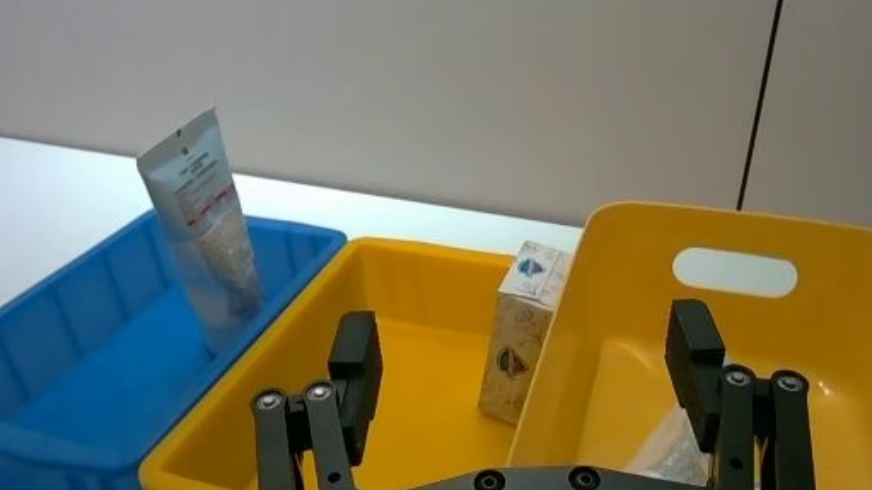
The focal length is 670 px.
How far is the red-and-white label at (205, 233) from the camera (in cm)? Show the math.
True span ≈ 5.2 cm
Edge pixels: (169, 243), (246, 222)
Apparent span = sqrt((246 - 169)^2 + (243 - 222)^2) = 80 px
Depth = focal length * true span / apparent span = 670 * 5.2 / 80 = 43.5 cm
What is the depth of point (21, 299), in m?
0.434
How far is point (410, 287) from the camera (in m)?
0.502
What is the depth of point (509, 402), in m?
0.421
